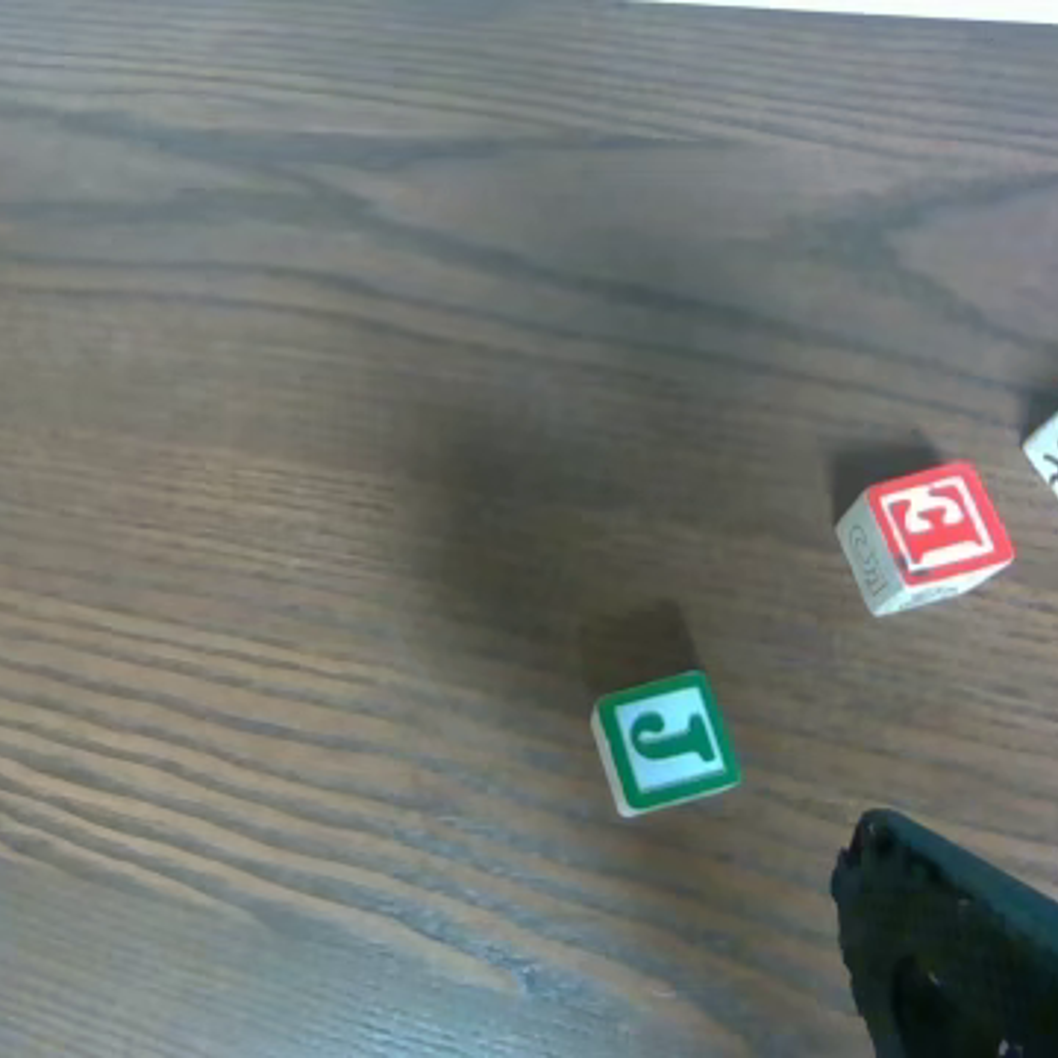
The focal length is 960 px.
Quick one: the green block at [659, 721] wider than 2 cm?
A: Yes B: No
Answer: A
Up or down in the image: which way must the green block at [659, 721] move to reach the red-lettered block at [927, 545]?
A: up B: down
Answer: A
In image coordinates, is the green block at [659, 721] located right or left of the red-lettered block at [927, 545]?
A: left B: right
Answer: A
